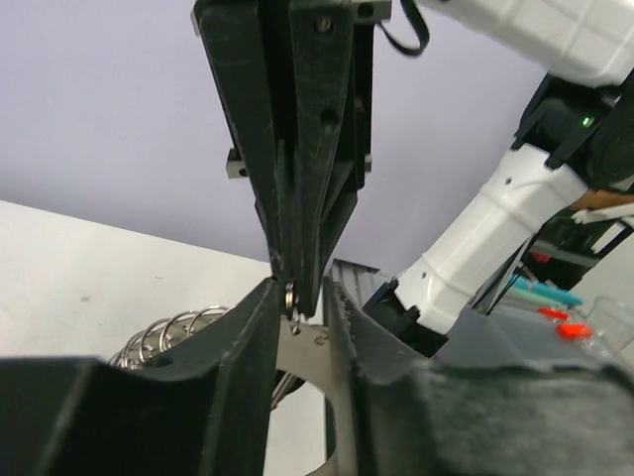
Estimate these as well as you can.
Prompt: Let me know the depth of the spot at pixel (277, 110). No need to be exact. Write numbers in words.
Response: Sixteen centimetres

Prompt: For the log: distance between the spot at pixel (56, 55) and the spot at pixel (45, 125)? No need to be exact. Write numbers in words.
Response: Twelve centimetres

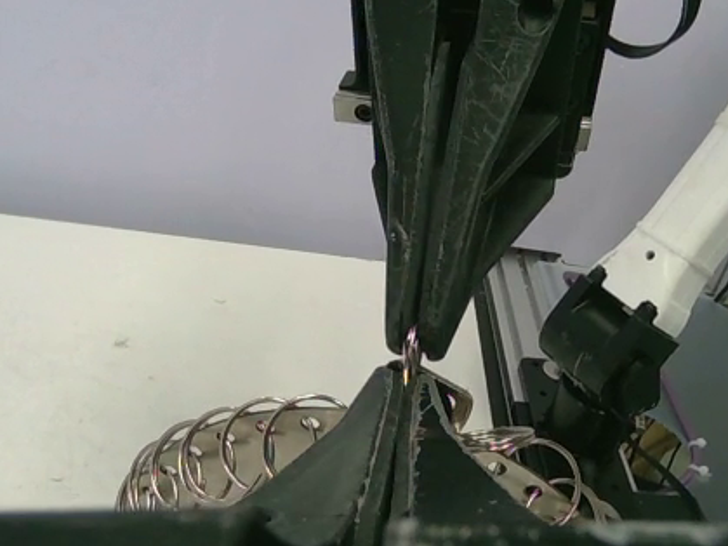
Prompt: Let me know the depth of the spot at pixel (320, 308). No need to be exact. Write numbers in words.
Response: Sixty-seven centimetres

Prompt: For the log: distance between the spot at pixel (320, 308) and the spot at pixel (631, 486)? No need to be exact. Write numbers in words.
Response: Thirty-three centimetres

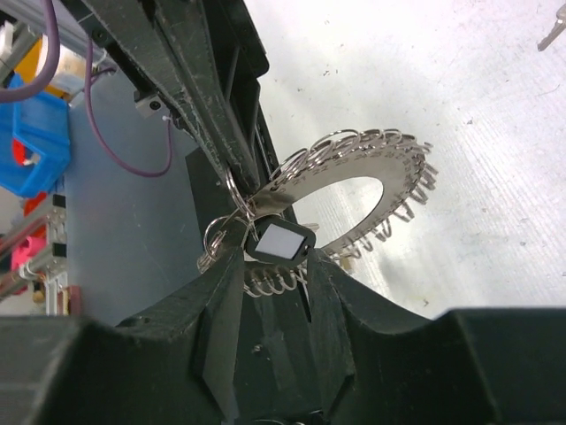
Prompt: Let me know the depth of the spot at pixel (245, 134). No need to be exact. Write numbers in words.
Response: Seventeen centimetres

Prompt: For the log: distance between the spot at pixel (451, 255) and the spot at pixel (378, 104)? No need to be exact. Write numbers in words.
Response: Twenty centimetres

